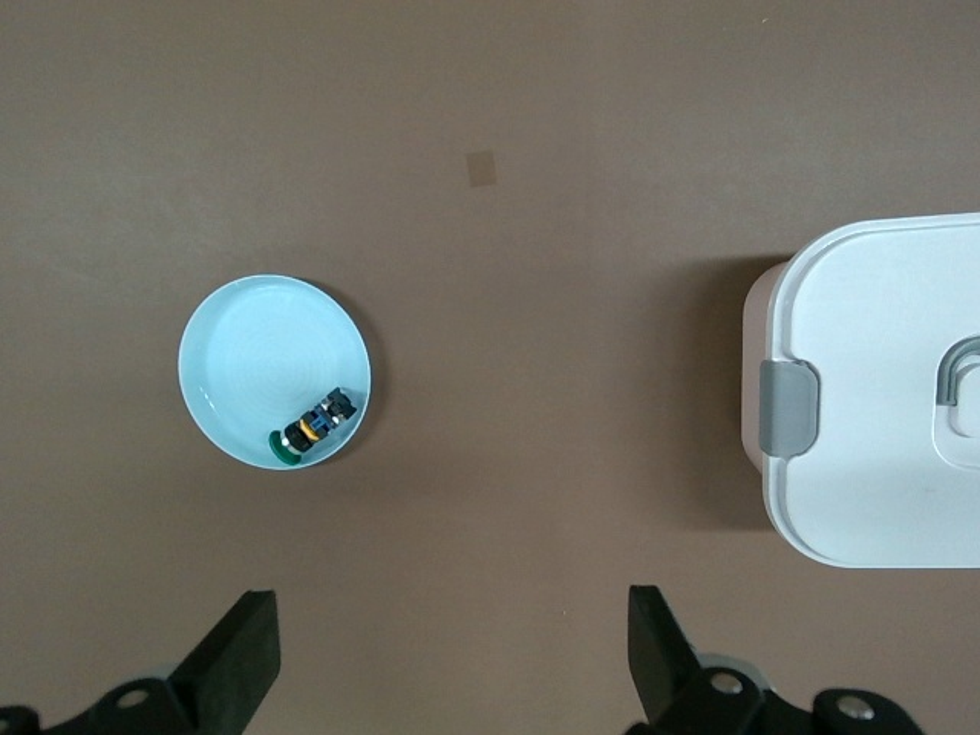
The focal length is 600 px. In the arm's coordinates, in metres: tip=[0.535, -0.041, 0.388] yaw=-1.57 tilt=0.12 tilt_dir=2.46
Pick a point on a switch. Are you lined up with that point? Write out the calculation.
Switch: pixel (316, 431)
Going straight down, the gripper lands at: (515, 365)
Error right in the image ≈ -0.179 m
Error up in the image ≈ -0.053 m
Image right, in the arm's axes = (cos(yaw), sin(yaw)) = (cos(-1.57), sin(-1.57)) = (0.001, -1.000)
Image up, in the arm's axes = (-sin(yaw), cos(yaw)) = (1.000, 0.001)
Move = error right × image right + error up × image up = -0.179 × (0.001, -1.000) + (-0.053) × (1.000, 0.001) = (-0.053, 0.179) m
Goal = tip + move = (0.535, -0.041) + (-0.053, 0.179) = (0.482, 0.138) m
Length of the move = √((-0.053)² + 0.179²) = 0.187 m
Lined up (within 0.02 m)? 0.187 ≥ 0.02, so no
